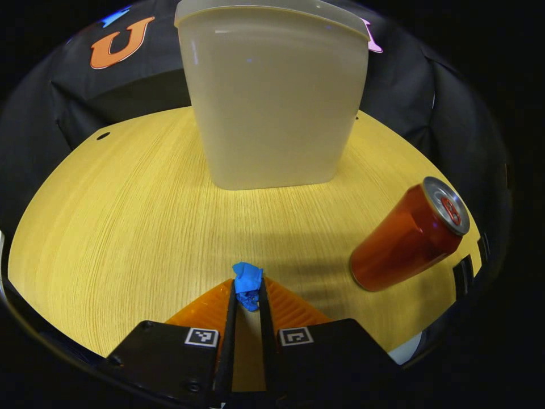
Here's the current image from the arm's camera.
[request] Does pixel (143, 189) lie farther from the camera than pixel (298, 291)?
[reply] Yes.
[request] ok so pixel (168, 144) and pixel (328, 120), which one is further away from the camera in this shot
[reply] Pixel (168, 144).
[request] Please tell me whether pixel (107, 284) or pixel (356, 213) is farther from the camera.
[reply] Pixel (356, 213).
[request] From pixel (107, 284), how far is pixel (143, 189), in centimeters? No need to be exact.
[reply] 16 centimetres.
[request] distance camera pixel (235, 238)
Use centimeters. No need to be exact.
[reply] 17 centimetres.
[request] How far are pixel (235, 238) and pixel (168, 144) from each other, in centimeters? No need to be exact.
[reply] 28 centimetres.
